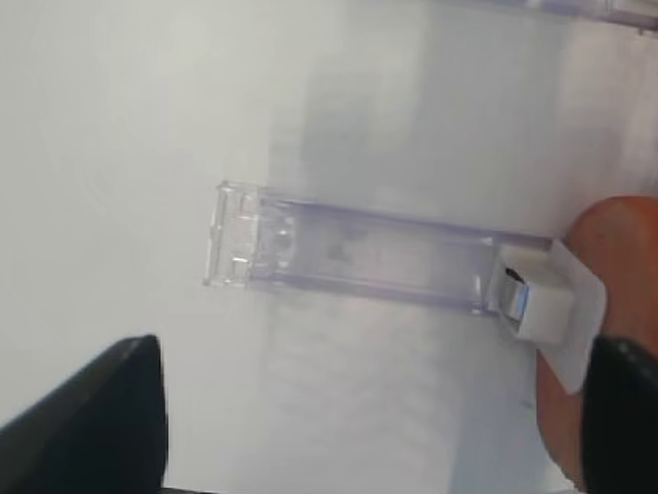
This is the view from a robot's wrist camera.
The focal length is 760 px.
[request] how far between the point at (627, 63) and the point at (265, 52)
Answer in m. Digits only.
[reply] 0.131
[request] how far between the point at (507, 396) and the point at (306, 229)
Answer in m. Digits only.
[reply] 0.107
[request] how far between the point at (70, 50) and the point at (103, 141)
Answer in m. Digits only.
[reply] 0.033
[request] Is it the point at (103, 141) or the point at (605, 472) that's farther from the camera?
[reply] point at (103, 141)
[request] Report the depth value at the point at (70, 50). Answer in m. Digits only.
[reply] 0.267
